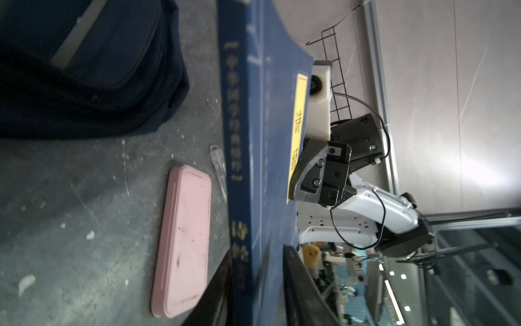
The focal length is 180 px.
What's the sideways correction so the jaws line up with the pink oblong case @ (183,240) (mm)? 117mm left, approximately.
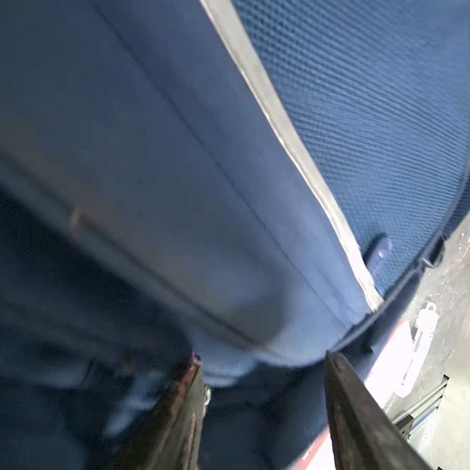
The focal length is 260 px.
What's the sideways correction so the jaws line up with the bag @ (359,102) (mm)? 32mm right, approximately.
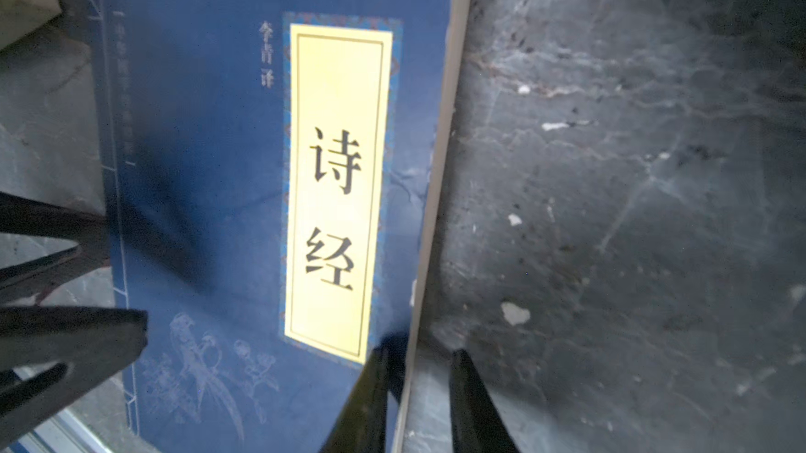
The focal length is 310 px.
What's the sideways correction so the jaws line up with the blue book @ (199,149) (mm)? 72mm left, approximately.
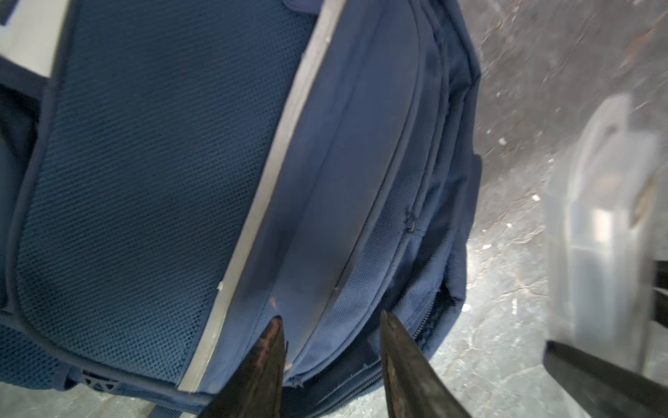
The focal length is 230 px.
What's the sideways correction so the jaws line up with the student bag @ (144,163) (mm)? 91mm left, approximately.
